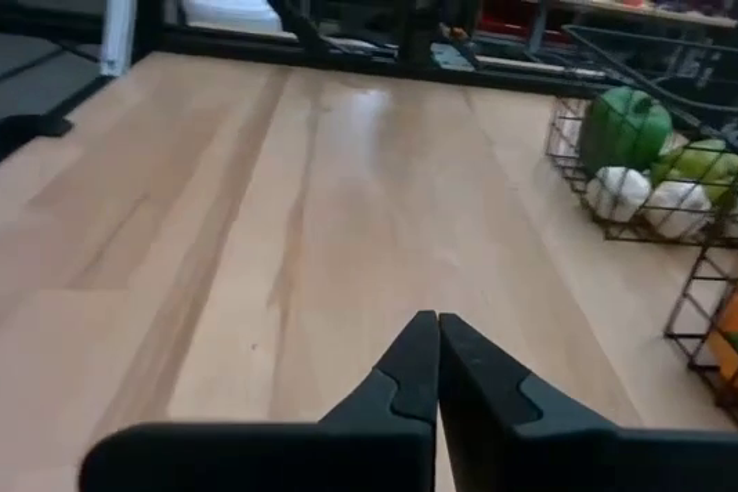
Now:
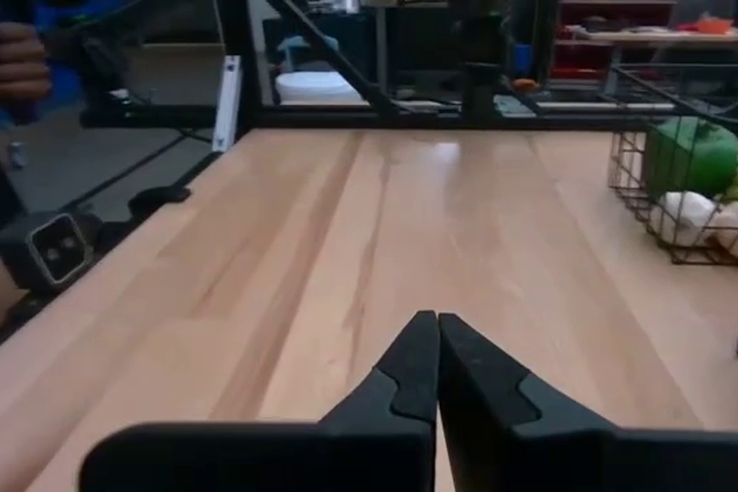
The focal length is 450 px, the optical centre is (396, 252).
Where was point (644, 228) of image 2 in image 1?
[579, 200]
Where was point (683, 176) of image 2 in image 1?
[625, 151]
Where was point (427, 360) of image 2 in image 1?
on the gripper
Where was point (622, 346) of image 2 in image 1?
[562, 326]
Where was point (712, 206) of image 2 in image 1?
[646, 184]
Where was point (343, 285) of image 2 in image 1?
[267, 252]
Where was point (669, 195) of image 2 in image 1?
[610, 170]
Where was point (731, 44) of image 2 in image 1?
[645, 18]
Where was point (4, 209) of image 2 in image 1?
out of view
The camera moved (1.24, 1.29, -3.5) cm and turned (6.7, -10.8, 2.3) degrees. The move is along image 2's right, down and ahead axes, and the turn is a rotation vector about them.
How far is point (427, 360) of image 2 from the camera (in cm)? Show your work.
In image 1: it moves with the camera, so can't triangulate
Estimated depth: about 7.7 cm
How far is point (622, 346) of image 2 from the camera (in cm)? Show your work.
In image 1: (562, 326)
Lens distortion: small
Corrected for the turn = (562, 326) rotated by (-6.7, 10.8, -2.3) degrees = (678, 382)
Shift in x = 678 - 622 = 56 px
Pixels from centre = 678 - 396 = 282 px
Depth = (focal length * move right - pixels from centre * move ahead) / shift = (450 * 1.24 - 282 * (-3.5)) / 56 = (558 - (-987)) / 56 = 1545 / 56 = 27.6 cm
